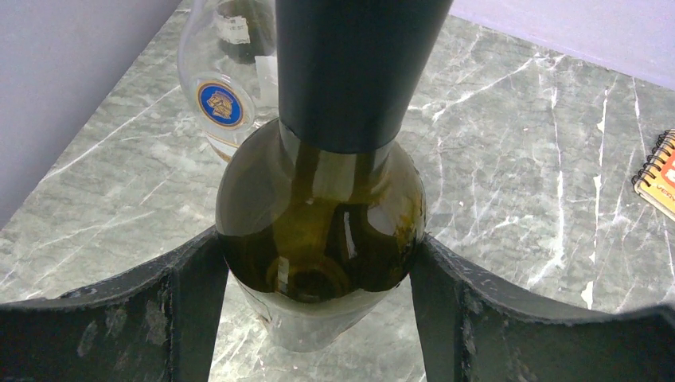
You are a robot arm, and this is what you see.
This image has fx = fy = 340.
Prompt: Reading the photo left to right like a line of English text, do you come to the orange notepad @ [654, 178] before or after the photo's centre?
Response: After.

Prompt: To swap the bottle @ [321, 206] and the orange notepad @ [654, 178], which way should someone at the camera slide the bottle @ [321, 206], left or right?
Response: Right.

